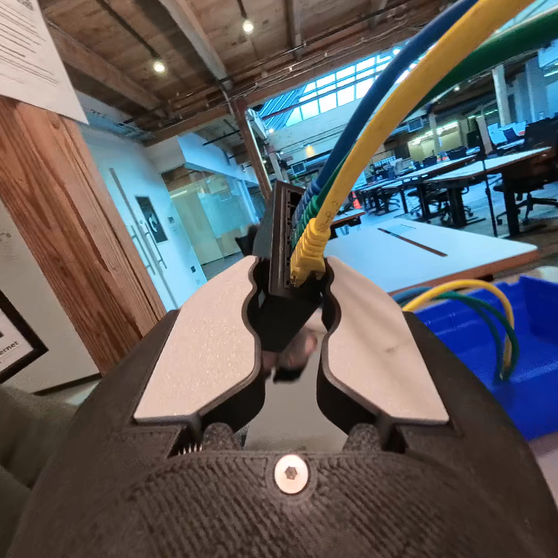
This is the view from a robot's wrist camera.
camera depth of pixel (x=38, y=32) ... 0.79 meters
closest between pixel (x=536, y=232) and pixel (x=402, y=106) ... pixel (x=402, y=106)
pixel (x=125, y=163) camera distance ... 4.52 meters
